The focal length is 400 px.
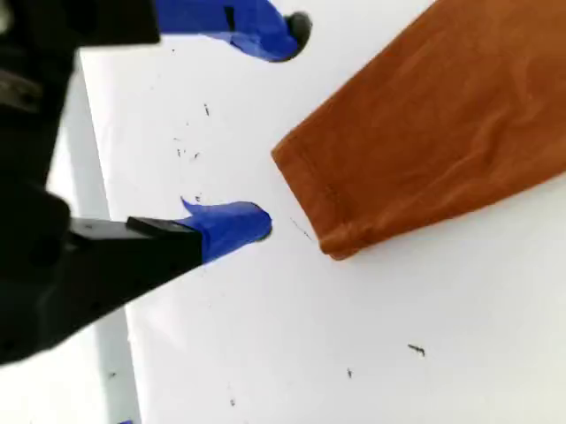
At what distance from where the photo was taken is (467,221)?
0.14 metres

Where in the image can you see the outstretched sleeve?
(425, 132)
